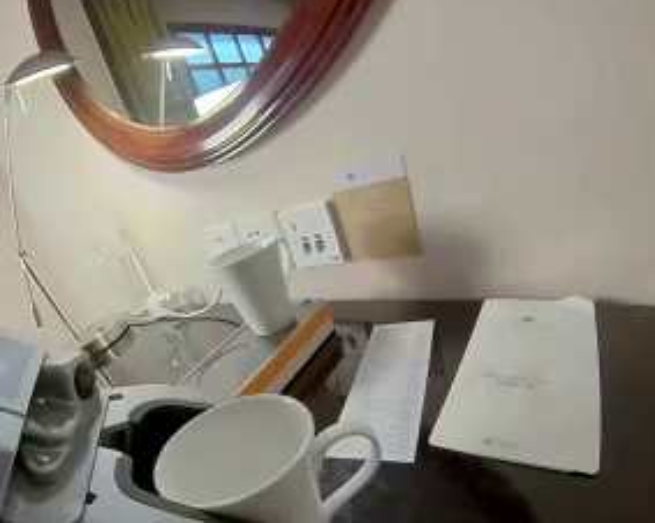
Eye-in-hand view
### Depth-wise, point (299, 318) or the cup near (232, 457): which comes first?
the cup near (232, 457)

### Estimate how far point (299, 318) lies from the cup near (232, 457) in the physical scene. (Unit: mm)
Around 240mm, point to point.

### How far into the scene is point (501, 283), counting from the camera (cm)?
Depth: 38.5cm.

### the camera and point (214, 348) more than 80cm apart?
No

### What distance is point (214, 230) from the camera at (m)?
Looks like 0.602m.

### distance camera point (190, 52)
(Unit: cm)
I'd say 46.2cm.

